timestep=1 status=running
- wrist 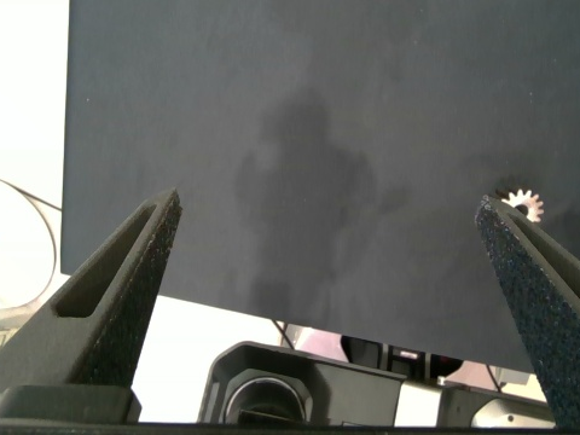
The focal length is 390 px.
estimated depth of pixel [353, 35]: 34 cm
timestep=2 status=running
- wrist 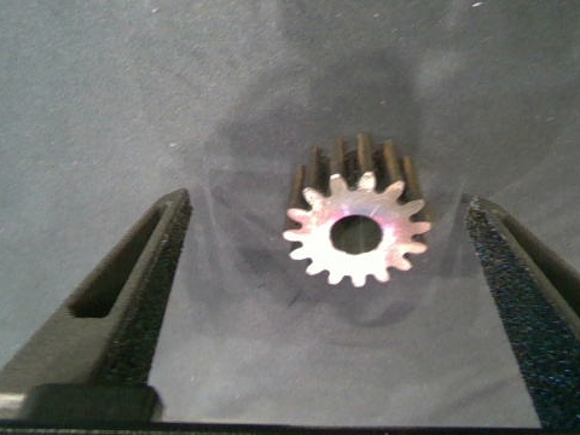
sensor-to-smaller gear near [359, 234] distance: 12 cm
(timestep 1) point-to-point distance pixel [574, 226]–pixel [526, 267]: 35 cm
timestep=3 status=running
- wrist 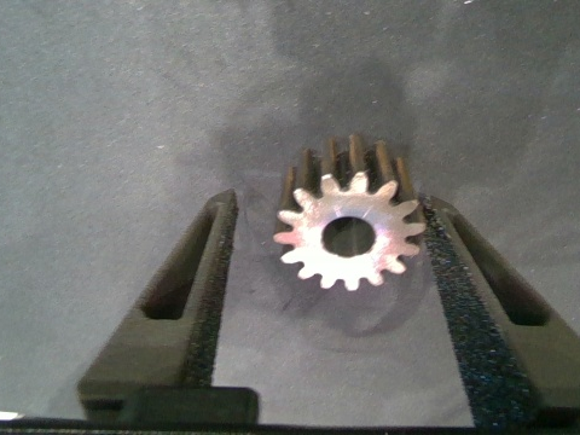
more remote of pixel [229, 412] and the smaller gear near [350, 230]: the smaller gear near [350, 230]
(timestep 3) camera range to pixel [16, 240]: 15 cm
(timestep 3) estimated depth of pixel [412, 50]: 10 cm
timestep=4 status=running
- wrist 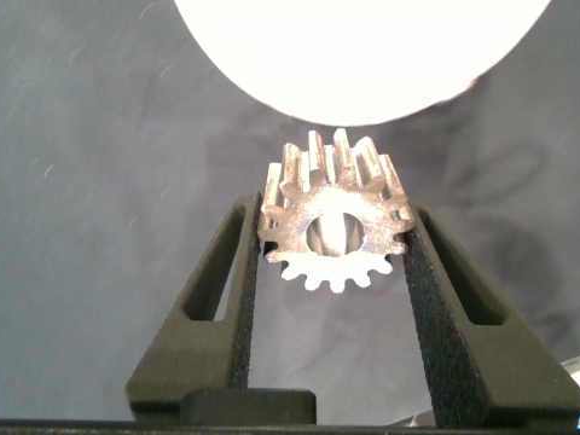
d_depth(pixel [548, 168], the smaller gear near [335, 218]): 7 cm
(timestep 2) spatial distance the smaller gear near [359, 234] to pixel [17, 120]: 12 cm
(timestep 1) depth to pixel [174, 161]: 38 cm
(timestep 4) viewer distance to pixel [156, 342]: 7 cm
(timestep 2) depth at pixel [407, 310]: 17 cm
